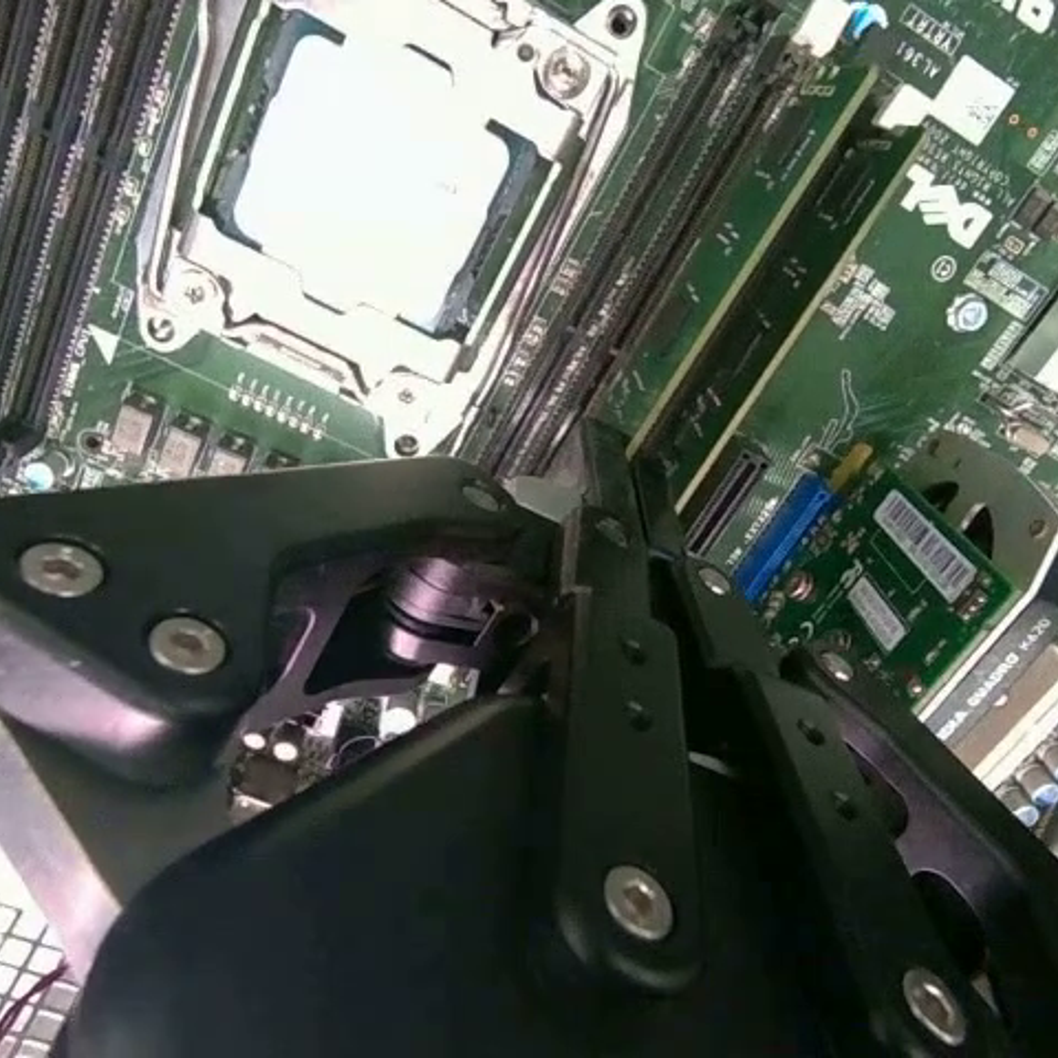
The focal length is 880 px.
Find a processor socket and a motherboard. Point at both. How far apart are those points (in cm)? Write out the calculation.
Processor socket: at (391, 177), depth: about 16.4 cm
Motherboard: at (895, 270), depth: about 18.1 cm
Difference in the image plane: about 10.3 cm
Depth difference = 18.1 - 16.4 = 1.7 cm
Total distance = sqrt(difference in the image plane^2 + depth difference^2) = sqrt(10.3^2 + 1.7^2) = 10.4 cm
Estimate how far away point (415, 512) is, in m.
0.109
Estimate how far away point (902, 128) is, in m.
0.147
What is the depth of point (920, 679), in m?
0.144
